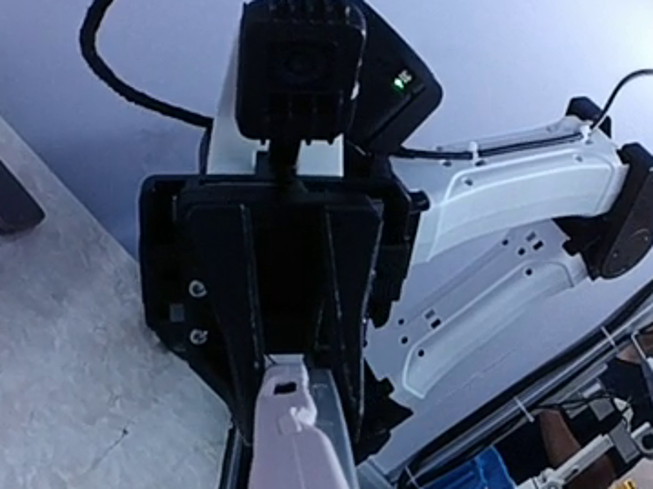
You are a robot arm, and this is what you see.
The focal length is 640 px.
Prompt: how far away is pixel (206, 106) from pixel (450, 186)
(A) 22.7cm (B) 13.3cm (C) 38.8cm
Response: C

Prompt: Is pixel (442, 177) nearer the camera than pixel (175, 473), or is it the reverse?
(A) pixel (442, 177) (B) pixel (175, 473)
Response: A

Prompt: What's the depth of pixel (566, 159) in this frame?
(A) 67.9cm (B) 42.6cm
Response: B

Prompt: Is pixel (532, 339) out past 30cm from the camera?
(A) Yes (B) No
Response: A

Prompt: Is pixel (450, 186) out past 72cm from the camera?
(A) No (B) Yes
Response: A

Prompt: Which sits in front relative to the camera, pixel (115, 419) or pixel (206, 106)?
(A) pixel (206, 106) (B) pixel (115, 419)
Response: B

